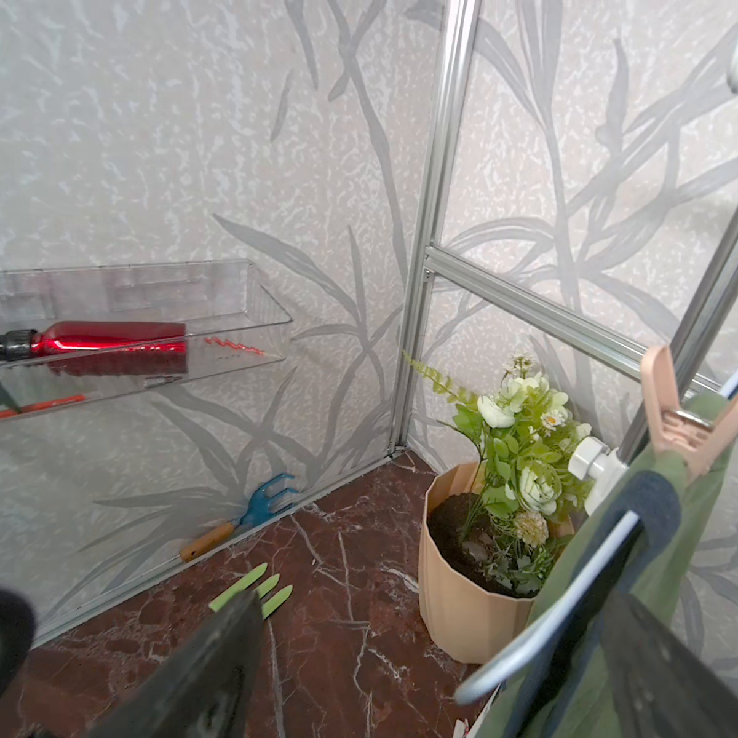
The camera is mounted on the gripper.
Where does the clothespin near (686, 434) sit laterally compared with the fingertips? Right: 8.7 cm.
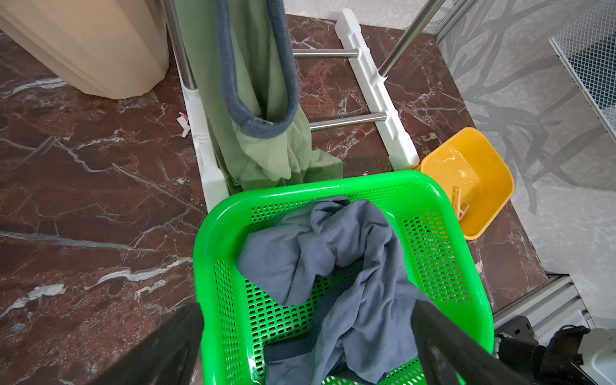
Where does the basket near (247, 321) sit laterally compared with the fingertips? Left: 8.1 cm.
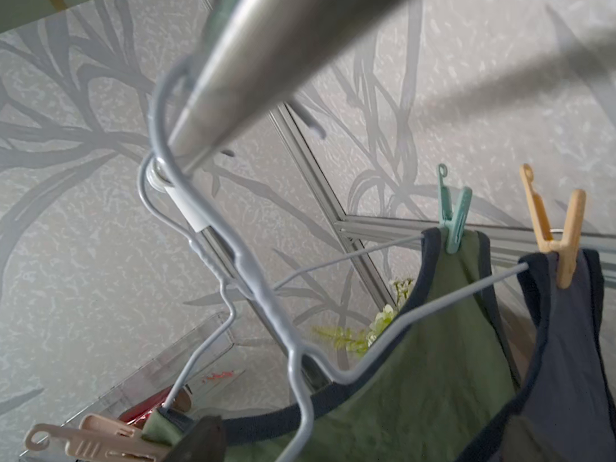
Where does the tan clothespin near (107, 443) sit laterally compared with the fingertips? Left: 14.8 cm.
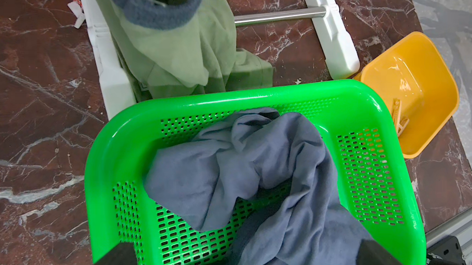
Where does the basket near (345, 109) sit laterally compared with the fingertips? Right: 15.2 cm.
